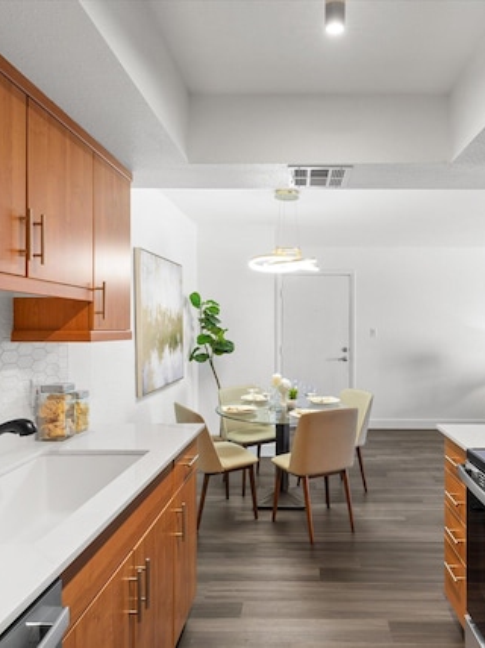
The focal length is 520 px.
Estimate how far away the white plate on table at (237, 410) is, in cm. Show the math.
Endpoints: (220, 408), (258, 408)
Real span ≈ 27.3 cm
Span in the image = 258 − 220 = 38 px
Distance = focal length × real span / span in the image = 520 × 27.3 / 38 = 373.6 cm
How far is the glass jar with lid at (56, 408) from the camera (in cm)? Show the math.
Endpoints: (54, 383), (53, 441)
Real span ≈ 24.8 cm
Span in the image = √((54 − 53)² + (441 − 383)²) = 58 px
Distance = focal length × real span / span in the image = 520 × 24.8 / 58 = 222.3 cm
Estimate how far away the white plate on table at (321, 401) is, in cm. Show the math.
Endpoints: (308, 400), (340, 401)
Real span ≈ 25.9 cm
Span in the image = √((340 − 308)² + (401 − 400)²) = 32 px
Distance = focal length × real span / span in the image = 520 × 25.9 / 32 = 420.9 cm
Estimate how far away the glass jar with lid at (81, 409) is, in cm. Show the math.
Endpoints: (81, 389), (81, 432)
Real span ≈ 19.9 cm
Span in the image = 432 − 389 = 43 px
Distance = focal length × real span / span in the image = 520 × 19.9 / 43 = 240.7 cm
